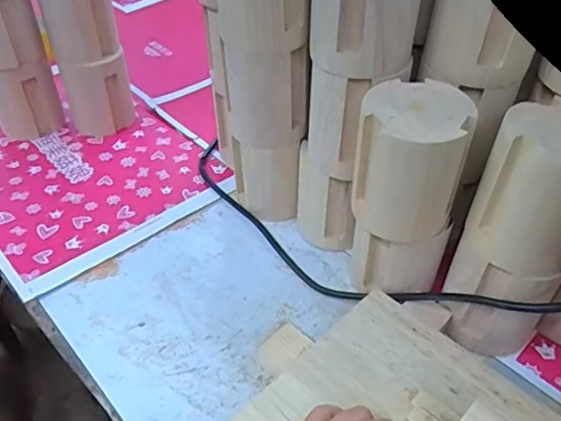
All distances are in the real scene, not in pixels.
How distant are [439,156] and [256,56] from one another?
17.8 centimetres

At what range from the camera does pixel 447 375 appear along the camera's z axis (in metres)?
0.39

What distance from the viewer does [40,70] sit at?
618 millimetres

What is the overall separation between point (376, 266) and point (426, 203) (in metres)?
0.09

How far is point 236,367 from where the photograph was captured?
42.6 cm

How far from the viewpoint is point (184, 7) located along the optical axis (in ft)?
3.15

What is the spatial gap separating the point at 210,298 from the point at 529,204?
284 mm

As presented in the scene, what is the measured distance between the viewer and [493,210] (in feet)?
1.21

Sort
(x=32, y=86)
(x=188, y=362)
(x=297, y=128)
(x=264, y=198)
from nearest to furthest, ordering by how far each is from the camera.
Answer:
(x=188, y=362)
(x=297, y=128)
(x=264, y=198)
(x=32, y=86)

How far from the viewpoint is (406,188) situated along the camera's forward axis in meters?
0.37

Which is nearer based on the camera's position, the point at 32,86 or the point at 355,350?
the point at 355,350

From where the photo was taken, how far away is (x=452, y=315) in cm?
43.4

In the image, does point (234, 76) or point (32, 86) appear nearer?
point (234, 76)

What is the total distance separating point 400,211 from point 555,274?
0.12 metres

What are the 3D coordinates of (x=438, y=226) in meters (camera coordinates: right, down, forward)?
(0.125, 0.013, 0.404)

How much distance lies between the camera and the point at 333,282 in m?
0.49

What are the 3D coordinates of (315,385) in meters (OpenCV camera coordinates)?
(0.026, 0.132, 0.383)

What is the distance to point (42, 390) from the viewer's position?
1.06 m

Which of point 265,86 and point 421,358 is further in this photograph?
point 265,86

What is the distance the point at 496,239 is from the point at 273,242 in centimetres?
23.4

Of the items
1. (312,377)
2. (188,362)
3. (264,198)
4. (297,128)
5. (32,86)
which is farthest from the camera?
(32,86)

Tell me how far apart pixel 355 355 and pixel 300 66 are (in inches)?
9.74

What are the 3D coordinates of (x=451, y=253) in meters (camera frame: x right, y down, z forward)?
(0.146, 0.037, 0.435)
